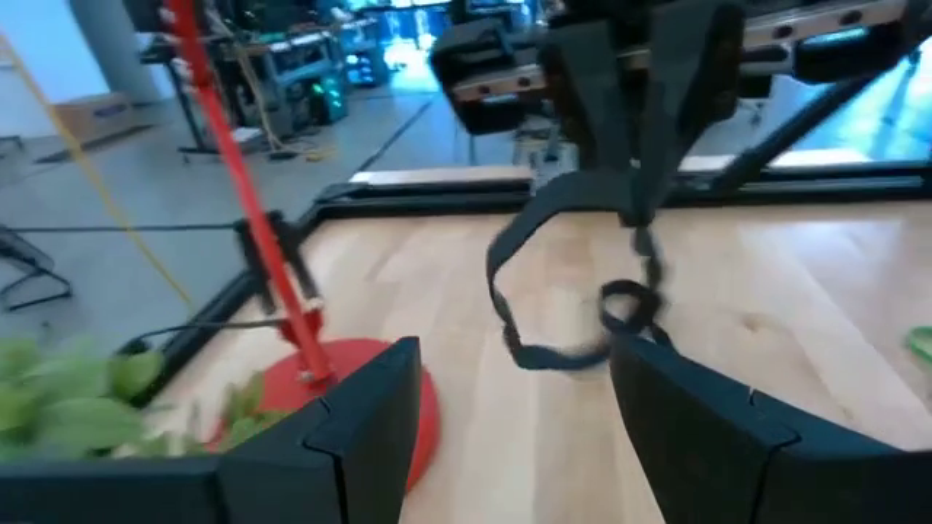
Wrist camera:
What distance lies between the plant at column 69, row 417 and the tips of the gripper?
Approx. 13.9 centimeters

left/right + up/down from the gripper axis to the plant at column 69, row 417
13.2 centimeters to the left and 3.6 centimeters down

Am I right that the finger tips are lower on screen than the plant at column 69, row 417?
No

